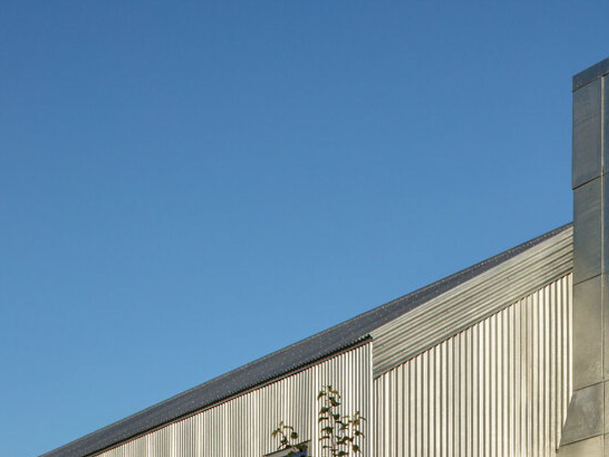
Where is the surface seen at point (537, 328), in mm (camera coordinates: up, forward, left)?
(-1314, 20850, -3057)

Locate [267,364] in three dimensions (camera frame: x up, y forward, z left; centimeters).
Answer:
(-222, 2613, 61)

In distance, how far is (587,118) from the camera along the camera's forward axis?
20881 millimetres

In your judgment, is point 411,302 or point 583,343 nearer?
point 583,343

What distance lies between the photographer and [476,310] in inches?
809

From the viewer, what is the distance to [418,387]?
20059 mm

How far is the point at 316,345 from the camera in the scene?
25265 mm

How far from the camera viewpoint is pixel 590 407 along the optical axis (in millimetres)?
20251

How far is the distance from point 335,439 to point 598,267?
4602 millimetres

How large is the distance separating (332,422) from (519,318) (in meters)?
2.85

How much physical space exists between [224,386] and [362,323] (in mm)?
2401

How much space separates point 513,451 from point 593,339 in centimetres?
179

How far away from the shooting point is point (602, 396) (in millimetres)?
20060

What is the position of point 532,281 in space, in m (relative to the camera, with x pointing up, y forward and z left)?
(-0.68, 20.85, -2.99)

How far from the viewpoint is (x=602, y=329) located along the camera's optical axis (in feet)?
66.6

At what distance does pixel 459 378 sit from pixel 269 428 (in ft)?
10.4

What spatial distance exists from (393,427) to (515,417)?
1.80 m

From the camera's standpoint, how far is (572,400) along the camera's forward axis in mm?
20773

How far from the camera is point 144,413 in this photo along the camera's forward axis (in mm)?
31092
